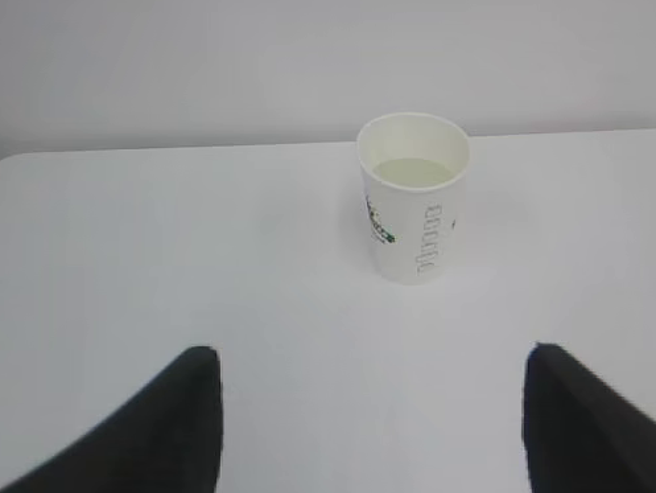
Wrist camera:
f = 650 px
The paper cup located at (413,196) — depth?
1. 20.3 cm
2. 42.5 cm
3. 9.7 cm
Answer:
2
More than 30 cm between the camera and pixel (518,231)?
1. Yes
2. No
Answer:
1
Which is closer to the camera if you compare pixel (601,123) and pixel (77,360)?
1. pixel (77,360)
2. pixel (601,123)
Answer:
1
Would you say pixel (163,403) is behind pixel (477,464), depth-wise, from the camera's view?
1. No
2. Yes
Answer:
1
